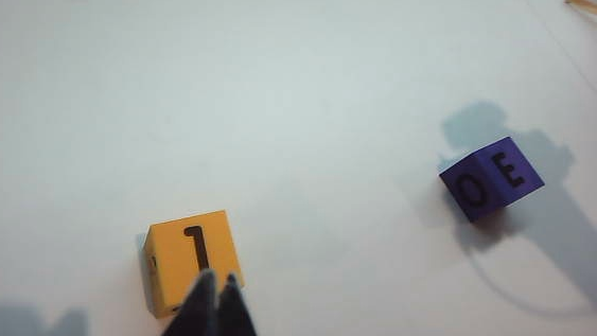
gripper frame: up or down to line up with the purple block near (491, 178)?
In the tool frame, pointing straight at the purple block near (491, 178) requires the gripper to move down.
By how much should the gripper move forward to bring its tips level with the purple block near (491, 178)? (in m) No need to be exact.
Estimated 0.27 metres.
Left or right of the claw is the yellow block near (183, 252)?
Left!
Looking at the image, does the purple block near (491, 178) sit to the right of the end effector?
Yes.
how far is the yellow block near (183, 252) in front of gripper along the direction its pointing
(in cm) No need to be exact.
16 centimetres more.
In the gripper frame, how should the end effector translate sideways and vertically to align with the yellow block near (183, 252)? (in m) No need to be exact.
The gripper should go 0.05 metres left and 0.16 metres down.
